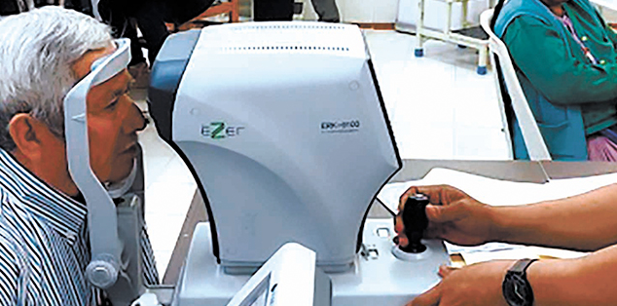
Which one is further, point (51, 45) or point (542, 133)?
point (542, 133)

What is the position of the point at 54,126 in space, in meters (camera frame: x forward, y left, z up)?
(1.26, 0.34, 0.04)

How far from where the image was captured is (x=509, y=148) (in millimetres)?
2674

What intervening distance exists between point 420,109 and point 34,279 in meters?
3.50

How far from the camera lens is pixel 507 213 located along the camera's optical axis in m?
1.39

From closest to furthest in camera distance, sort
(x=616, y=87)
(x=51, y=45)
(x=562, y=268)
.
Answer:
(x=562, y=268), (x=51, y=45), (x=616, y=87)

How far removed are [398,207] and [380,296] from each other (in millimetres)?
262

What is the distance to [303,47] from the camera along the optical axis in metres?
1.13

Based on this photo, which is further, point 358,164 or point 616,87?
point 616,87

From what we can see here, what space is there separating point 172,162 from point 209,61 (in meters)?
2.70

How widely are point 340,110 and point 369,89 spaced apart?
1.8 inches

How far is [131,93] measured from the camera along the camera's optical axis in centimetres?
137

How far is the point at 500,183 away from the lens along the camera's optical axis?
1.73 metres

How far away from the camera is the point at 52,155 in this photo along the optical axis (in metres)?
1.26

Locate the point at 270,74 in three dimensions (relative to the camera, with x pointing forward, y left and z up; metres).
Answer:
(1.10, 0.05, 0.09)

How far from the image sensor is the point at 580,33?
2.55m

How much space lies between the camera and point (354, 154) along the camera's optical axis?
115cm

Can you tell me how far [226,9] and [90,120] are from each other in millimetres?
3702

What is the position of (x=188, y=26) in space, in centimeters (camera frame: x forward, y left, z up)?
(474, 61, 64)

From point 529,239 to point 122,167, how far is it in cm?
60

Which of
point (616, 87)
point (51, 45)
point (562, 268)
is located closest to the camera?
point (562, 268)

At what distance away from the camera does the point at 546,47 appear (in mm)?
2363

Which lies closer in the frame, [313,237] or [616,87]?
[313,237]
